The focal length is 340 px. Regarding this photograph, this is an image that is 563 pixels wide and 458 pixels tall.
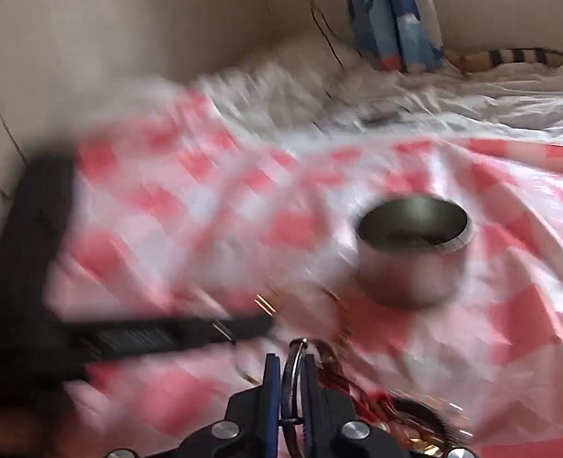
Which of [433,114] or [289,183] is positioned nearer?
[289,183]

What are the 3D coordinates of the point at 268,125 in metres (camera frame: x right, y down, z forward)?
(-0.032, -0.249, 0.777)

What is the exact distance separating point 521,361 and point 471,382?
3.3 centimetres

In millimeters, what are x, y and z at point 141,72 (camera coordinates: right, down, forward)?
(-375, -439, 793)

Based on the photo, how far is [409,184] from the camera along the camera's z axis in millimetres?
381

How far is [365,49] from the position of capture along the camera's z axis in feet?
2.87

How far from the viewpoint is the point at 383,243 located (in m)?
0.28

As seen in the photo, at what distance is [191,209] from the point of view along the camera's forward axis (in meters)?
0.45

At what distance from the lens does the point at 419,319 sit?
215 millimetres

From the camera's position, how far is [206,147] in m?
0.54

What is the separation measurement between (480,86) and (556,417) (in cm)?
79.0

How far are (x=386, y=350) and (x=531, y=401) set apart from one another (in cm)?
10.1

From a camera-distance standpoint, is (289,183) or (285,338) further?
(289,183)

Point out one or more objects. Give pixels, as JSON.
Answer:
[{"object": "thin metal ring", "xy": [295, 354]}]

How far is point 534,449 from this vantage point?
4.02 inches

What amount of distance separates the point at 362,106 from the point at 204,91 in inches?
13.99

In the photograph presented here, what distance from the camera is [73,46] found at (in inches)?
24.67
